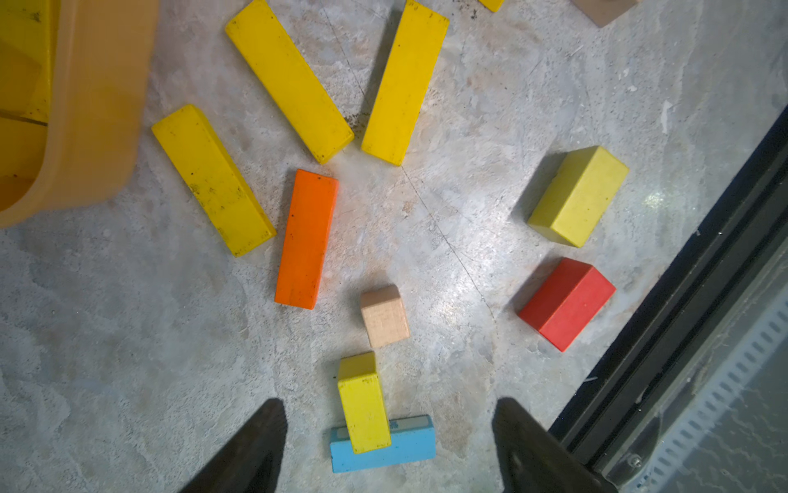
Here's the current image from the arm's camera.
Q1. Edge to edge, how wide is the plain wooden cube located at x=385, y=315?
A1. approx. 29 mm

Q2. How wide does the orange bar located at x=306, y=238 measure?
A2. approx. 29 mm

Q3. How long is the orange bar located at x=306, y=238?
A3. approx. 87 mm

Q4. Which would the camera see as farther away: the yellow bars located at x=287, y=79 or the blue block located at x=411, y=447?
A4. the blue block

